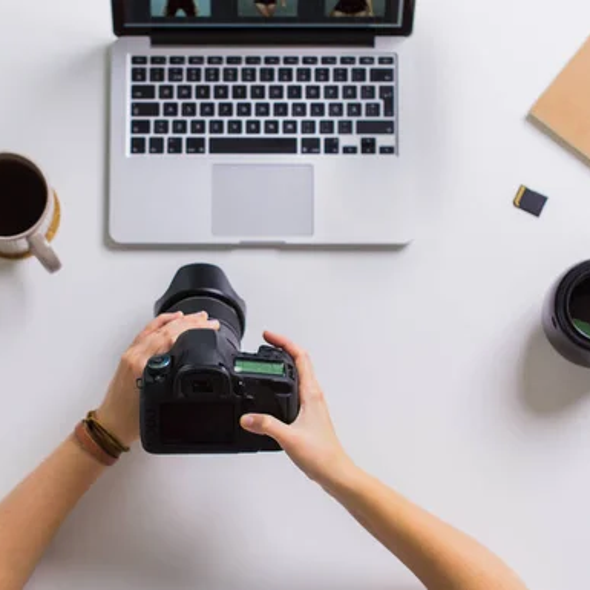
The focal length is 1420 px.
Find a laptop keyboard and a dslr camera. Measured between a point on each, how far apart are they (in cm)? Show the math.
Laptop keyboard: pixel (264, 106), depth: about 139.7 cm
Dslr camera: pixel (212, 376), depth: about 115.1 cm
Gap across the image: about 25.6 cm
Depth gap = 139.7 - 115.1 = 24.6 cm
Total distance = sqrt(gap across the image^2 + depth gap^2) = sqrt(25.6^2 + 24.6^2) = 35.5 cm
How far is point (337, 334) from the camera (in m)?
1.384
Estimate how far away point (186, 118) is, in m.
1.395
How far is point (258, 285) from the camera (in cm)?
139.4
